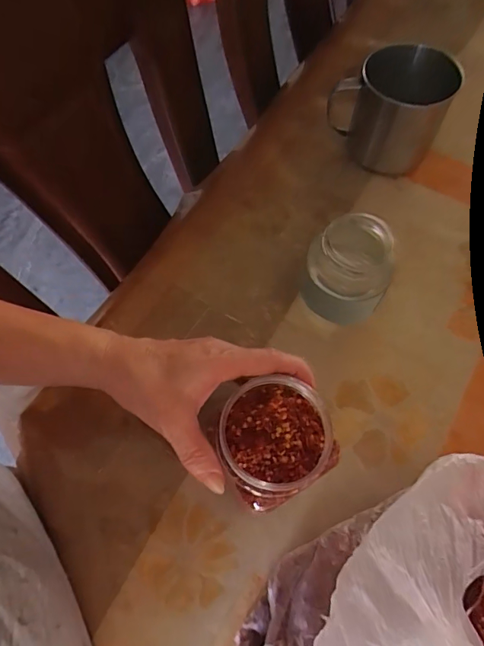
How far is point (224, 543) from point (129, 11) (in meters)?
0.61

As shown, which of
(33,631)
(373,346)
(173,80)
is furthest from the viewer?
(173,80)

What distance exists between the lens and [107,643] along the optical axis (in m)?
0.32

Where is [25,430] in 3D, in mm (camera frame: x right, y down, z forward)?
(-195, 96, 393)

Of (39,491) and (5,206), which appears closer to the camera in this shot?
(39,491)

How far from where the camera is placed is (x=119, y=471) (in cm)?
37.2

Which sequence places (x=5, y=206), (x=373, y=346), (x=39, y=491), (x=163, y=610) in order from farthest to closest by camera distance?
(x=5, y=206) > (x=373, y=346) > (x=39, y=491) > (x=163, y=610)

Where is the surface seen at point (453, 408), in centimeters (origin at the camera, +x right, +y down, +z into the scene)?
(19.3, 7.8, 39.8)

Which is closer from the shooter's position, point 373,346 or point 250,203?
point 373,346

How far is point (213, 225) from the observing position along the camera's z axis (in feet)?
1.62

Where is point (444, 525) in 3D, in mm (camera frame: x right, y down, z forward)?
(111, 111, 240)

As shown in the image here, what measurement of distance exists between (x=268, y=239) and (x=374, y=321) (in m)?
0.15

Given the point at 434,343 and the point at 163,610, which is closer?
the point at 163,610

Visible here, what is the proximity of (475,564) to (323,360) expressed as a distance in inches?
8.57

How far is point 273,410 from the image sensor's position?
0.29m

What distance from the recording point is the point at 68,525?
35.5cm

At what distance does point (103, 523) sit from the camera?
352 millimetres

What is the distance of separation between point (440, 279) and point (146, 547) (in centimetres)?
37.8

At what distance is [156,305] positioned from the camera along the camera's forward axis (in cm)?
44.1

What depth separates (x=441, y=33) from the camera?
705 millimetres

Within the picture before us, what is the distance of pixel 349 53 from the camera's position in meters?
0.58

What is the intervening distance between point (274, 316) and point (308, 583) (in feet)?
0.76

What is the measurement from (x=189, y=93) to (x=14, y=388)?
22.82 inches
